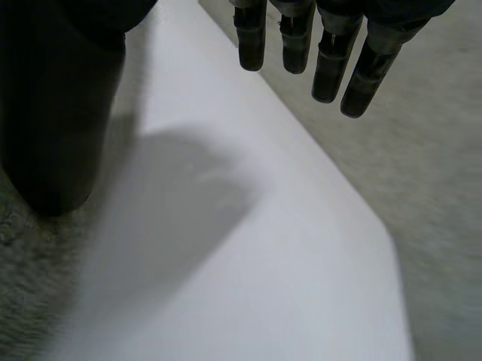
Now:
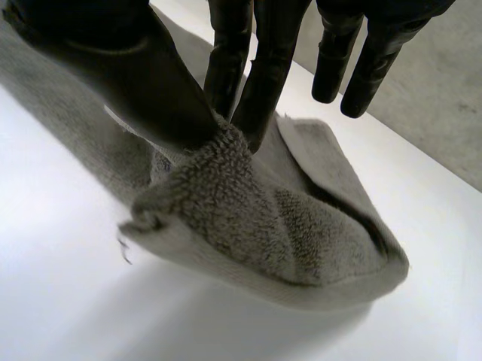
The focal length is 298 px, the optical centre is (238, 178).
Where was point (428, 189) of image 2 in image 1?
[309, 182]
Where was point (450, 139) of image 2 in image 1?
[340, 127]
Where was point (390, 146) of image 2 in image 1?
[278, 121]
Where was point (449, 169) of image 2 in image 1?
[331, 160]
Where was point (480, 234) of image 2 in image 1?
[351, 241]
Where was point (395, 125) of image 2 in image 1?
[288, 100]
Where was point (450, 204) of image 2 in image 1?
[328, 202]
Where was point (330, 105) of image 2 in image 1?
[216, 52]
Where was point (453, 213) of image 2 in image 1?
[330, 214]
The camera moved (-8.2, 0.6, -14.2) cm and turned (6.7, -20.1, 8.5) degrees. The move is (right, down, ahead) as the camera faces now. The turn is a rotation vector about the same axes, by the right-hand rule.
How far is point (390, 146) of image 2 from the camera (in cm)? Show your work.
In image 1: (278, 121)
Lens distortion: small
With the camera's turn undone = (278, 121) rotated by (-6.7, 20.1, -8.5) degrees = (385, 138)
Shift in y = 138 - 146 = -8 px, too small to triangulate
Depth by eye ≈ 55.9 cm
